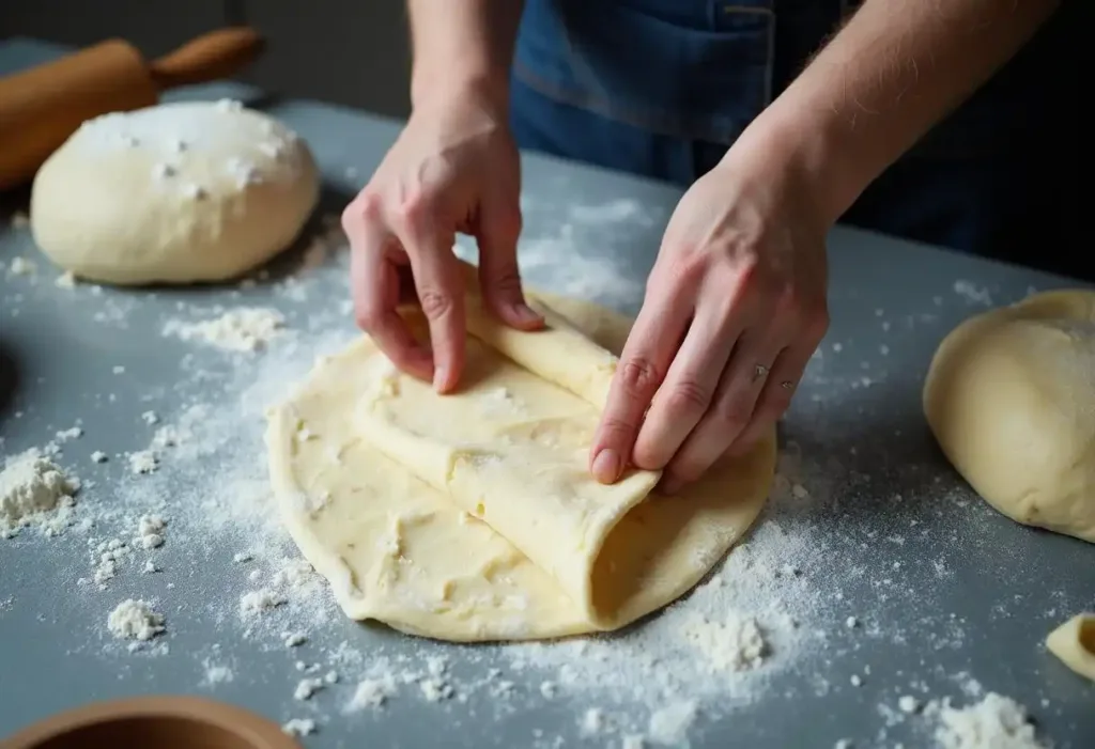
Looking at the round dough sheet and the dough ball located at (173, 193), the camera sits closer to the round dough sheet.
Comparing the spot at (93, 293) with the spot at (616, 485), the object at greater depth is the spot at (93, 293).
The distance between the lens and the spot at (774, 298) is 84.3 cm.
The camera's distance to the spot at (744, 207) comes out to 85.1 cm.
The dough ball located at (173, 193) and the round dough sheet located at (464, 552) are 34.9 cm apart.
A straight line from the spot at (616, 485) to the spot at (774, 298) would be 13.0 cm long.
